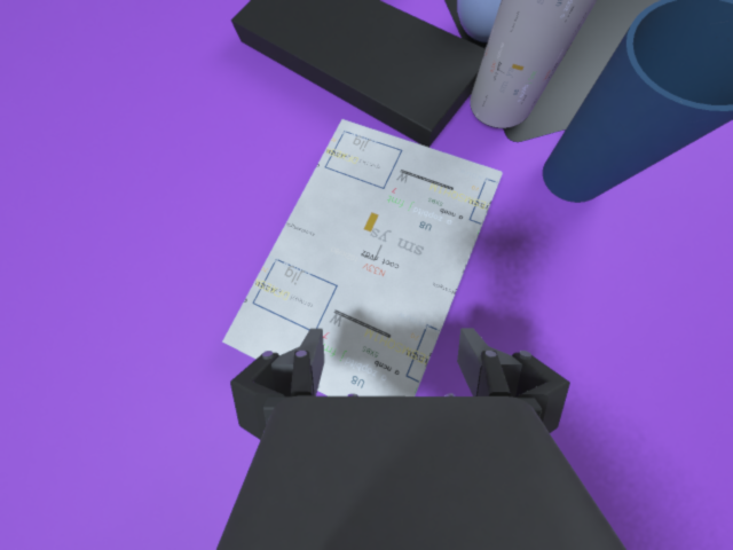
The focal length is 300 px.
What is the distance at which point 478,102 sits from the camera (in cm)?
24.8

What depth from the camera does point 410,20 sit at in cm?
26.8

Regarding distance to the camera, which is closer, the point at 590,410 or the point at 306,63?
the point at 590,410

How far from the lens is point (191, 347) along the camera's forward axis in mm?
236

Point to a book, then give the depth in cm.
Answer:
(369, 261), 22.2 cm

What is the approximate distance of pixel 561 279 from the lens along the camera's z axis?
0.23m

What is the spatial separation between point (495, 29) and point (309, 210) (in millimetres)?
178

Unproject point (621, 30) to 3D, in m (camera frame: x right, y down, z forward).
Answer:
(0.236, -0.226, 0.275)

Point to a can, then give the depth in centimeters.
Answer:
(523, 56), 19.5 centimeters

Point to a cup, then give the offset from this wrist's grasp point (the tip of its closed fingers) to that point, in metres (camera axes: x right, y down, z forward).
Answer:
(640, 110), offset (0.125, -0.121, -0.012)

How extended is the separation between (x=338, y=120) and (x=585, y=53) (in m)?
0.23

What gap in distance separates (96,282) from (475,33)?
15.61 inches

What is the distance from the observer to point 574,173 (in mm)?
210

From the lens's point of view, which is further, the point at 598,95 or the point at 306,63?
the point at 306,63

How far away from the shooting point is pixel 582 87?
0.26 m

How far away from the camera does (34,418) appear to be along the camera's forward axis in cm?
23.2

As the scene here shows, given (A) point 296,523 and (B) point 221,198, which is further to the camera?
(B) point 221,198

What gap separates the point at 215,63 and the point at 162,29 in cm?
8.7

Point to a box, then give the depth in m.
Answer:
(368, 57), 0.262 m

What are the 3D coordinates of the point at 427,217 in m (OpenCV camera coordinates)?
(0.047, -0.044, 0.227)

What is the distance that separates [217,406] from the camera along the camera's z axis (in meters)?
0.22
